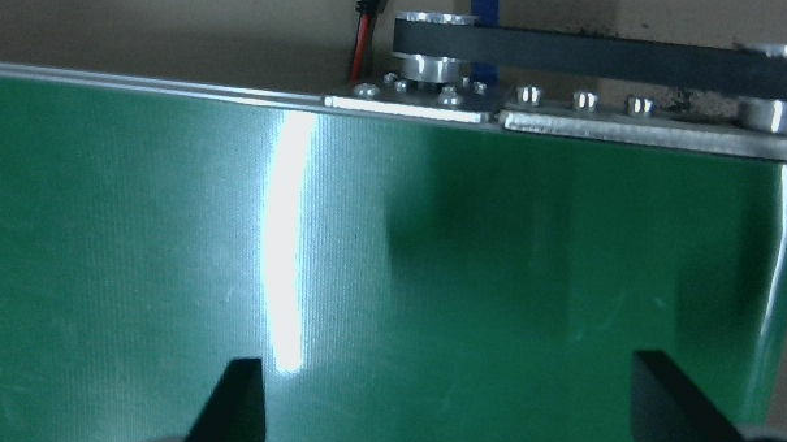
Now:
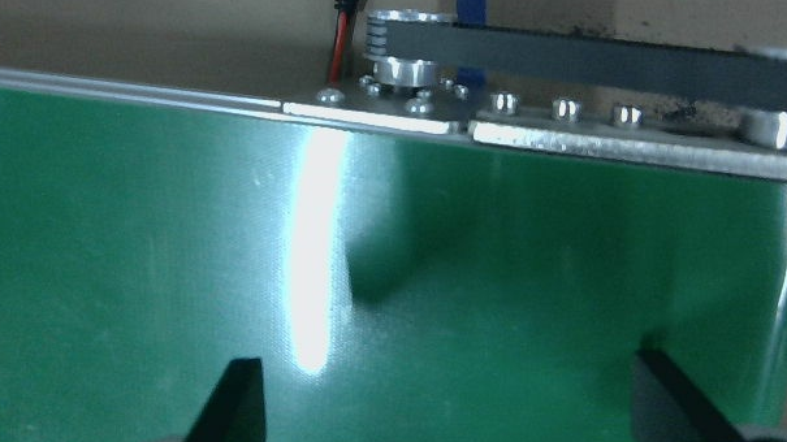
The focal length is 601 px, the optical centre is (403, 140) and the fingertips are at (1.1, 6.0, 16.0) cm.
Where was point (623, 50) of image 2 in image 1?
[634, 47]
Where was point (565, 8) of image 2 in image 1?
[571, 11]
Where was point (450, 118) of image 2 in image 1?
[480, 109]
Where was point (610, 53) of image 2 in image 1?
[623, 51]
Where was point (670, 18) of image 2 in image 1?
[667, 21]
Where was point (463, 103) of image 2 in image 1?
[483, 97]
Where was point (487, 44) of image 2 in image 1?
[511, 43]
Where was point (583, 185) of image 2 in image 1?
[601, 167]
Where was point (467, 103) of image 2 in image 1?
[487, 97]
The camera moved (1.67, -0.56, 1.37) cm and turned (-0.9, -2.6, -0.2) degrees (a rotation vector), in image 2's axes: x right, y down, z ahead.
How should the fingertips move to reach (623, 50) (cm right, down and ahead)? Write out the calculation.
Match in image 1: (634, 47)
Lens distortion: small
Corrected for the turn = (634, 47) rotated by (0.9, 2.6, 0.2) degrees = (667, 36)
Disparity in x = 667 - 623 = 44 px
Pixels from centre = 667 - 403 = 264 px
Depth = (focal length × move right - pixels from centre × move ahead) / disparity = (601 × 1.67 - 264 × 1.37) / 44 = (1003.67 - 361.68) / 44 = 641.99 / 44 = 14.6 cm
Right of the camera = (x - centre x) × depth / focal length = (623 - 403) × 14.6 / 601 = 5.3 cm
Down from the camera = (y - centre y) × depth / focal length = (50 - 140) × 14.6 / 601 = -2.2 cm
Offset = (right, down, depth) - fingertips = (5.3, -2.2, 14.6) - (1.1, 6.0, 16.0) = (4.2, -8.2, -1.4) cm
Between the fingers? no
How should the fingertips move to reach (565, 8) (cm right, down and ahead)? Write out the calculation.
Match in image 1: (571, 11)
Lens distortion: small
Corrected for the turn = (571, 11) rotated by (0.9, 2.6, 0.2) degrees = (602, 0)
Disparity in x = 602 - 565 = 37 px
Pixels from centre = 602 - 403 = 199 px
Depth = (focal length × move right - pixels from centre × move ahead) / disparity = (601 × 1.67 - 199 × 1.37) / 37 = (1003.67 - 272.63) / 37 = 731.04 / 37 = 19.8 cm
Right of the camera = (x - centre x) × depth / focal length = (565 - 403) × 19.8 / 601 = 5.3 cm
Down from the camera = (y - centre y) × depth / focal length = (8 - 140) × 19.8 / 601 = -4.3 cm
Offset = (right, down, depth) - fingertips = (5.3, -4.3, 19.8) - (1.1, 6.0, 16.0) = (4.2, -10.3, 3.8) cm
Between the fingers? no
